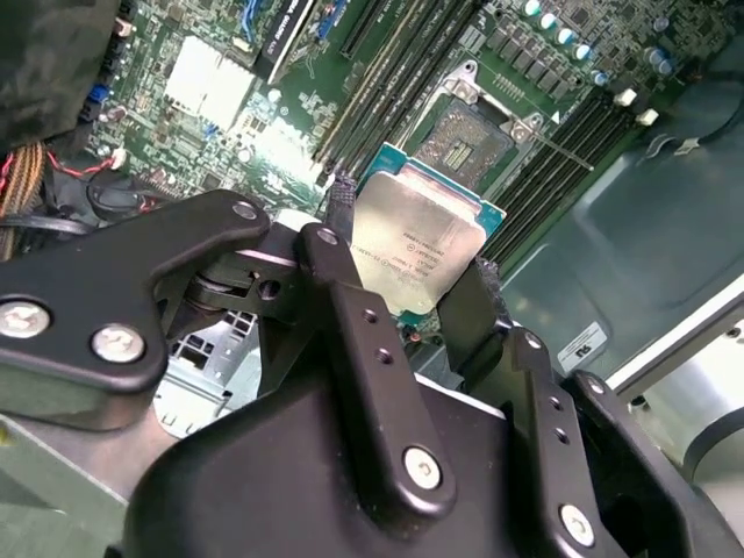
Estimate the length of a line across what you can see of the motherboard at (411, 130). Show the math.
Physical span ~ 36.3 cm
Endpoints: (94, 130), (642, 130)
Span in the image = 642 - 94 = 548 px
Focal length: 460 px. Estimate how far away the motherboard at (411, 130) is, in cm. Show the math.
Distance from the camera = focal length * physical span / span in the image = 460 * 36.3 / 548 = 30.5 cm
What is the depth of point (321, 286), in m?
0.092
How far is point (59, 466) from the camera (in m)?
0.057
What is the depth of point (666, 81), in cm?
28.4
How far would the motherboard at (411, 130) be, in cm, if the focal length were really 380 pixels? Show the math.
Distance from the camera = focal length * physical span / span in the image = 380 * 36.3 / 548 = 25.2 cm
